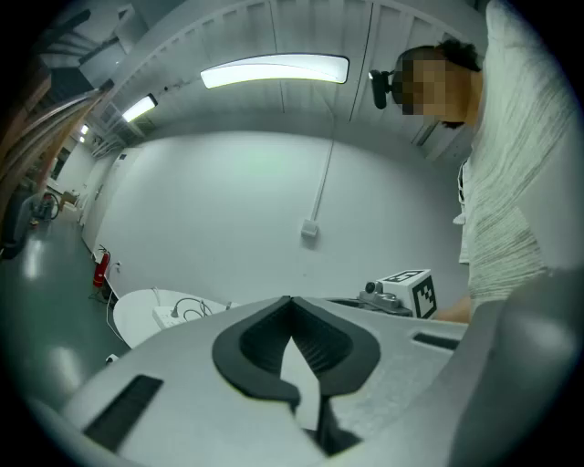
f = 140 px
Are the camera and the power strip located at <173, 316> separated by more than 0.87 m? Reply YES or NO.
NO

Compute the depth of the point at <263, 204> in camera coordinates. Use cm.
87.7 cm

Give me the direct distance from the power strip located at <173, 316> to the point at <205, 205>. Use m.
0.766 m

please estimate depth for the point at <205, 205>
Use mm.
914 mm

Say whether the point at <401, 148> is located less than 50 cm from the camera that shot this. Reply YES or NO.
NO

